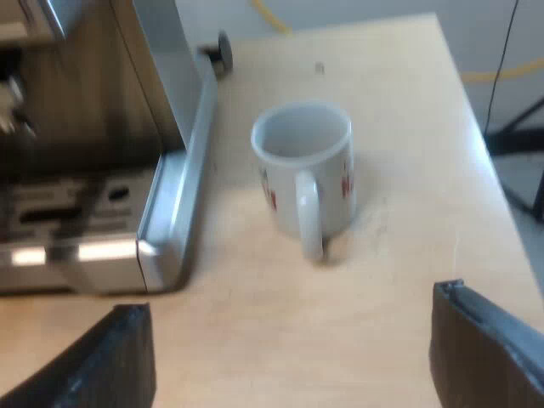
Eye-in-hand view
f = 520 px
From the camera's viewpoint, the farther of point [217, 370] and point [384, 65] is point [384, 65].
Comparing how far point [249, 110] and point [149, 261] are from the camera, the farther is point [249, 110].
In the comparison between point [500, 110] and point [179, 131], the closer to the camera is point [179, 131].
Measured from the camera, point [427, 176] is 48.9 cm away.
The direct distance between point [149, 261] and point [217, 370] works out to 9.8 cm.
